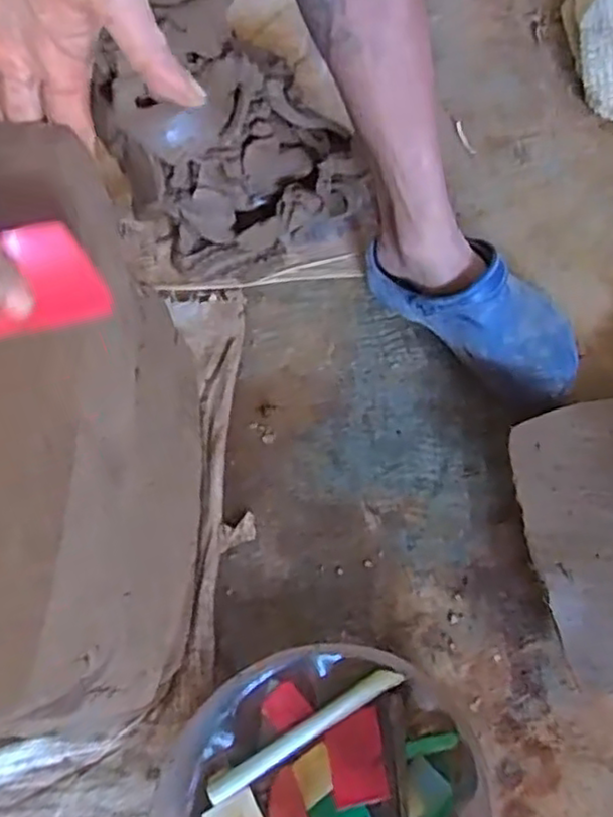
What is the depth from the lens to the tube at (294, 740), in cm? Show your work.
Edges: (208, 797), (398, 672)
Real size parallel to the image plane ≈ 19.4 cm
Size in the image = √((398 − 208)² + (797 − 672)²) = 227 px
Focal length ≈ 660 px
Depth = focal length × real size ÷ size in the image = 660 × 19.4 ÷ 227 = 56.4 cm
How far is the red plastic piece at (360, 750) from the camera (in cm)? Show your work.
Edges: (359, 710), (376, 803)
Real size parallel to the image plane ≈ 7.9 cm
Size in the image = √((376 − 359)² + (803 − 710)²) = 95 px
Depth = focal length × real size ÷ size in the image = 660 × 7.9 ÷ 95 = 54.9 cm
